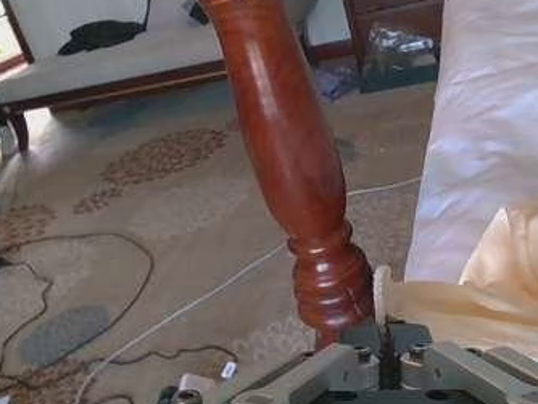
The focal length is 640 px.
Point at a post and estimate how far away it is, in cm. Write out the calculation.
Position in the image: (260, 71)
Edge pixels: (227, 71), (301, 48)
Apparent size = sqrt((301 - 227)**2 + (71 - 48)**2) = 77 px
Real size ~ 7.9 cm
Distance from the camera = focal length * real size / apparent size = 640 * 7.9 / 77 = 65.7 cm
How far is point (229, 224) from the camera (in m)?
2.07
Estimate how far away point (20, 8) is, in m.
3.93
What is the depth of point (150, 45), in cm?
331.9
